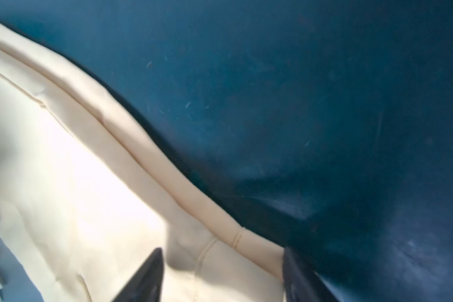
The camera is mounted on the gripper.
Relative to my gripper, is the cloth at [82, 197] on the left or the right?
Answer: left
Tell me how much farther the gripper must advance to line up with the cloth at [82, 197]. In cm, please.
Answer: 6.2 centimeters
